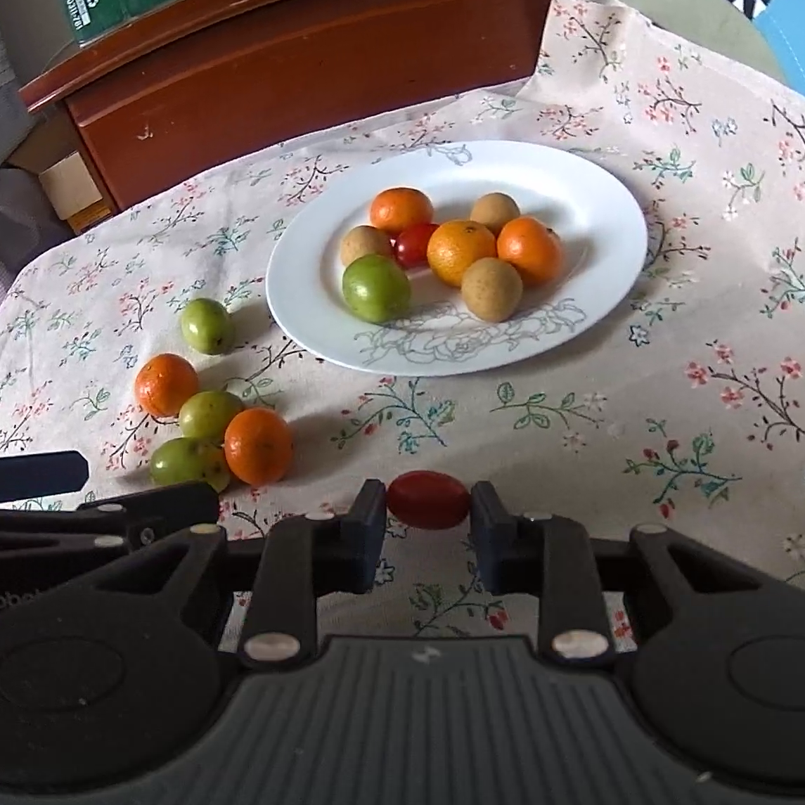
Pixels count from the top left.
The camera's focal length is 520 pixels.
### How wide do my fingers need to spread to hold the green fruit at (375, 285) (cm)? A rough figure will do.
Approximately 3 centimeters.

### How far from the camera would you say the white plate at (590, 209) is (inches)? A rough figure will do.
Approximately 11 inches.

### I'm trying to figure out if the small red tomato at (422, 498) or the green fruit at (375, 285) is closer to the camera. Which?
The small red tomato.

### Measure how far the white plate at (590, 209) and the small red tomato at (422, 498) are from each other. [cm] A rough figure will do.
Approximately 20 centimeters.

